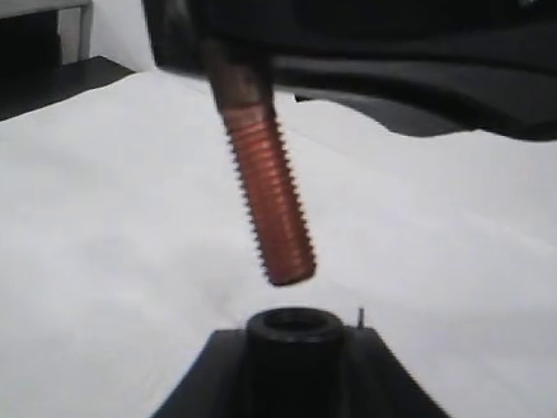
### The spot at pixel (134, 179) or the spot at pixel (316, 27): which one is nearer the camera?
The spot at pixel (316, 27).

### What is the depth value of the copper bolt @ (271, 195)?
About 10.8 centimetres.

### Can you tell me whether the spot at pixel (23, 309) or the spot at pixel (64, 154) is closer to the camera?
The spot at pixel (23, 309).

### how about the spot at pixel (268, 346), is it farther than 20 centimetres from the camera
No.

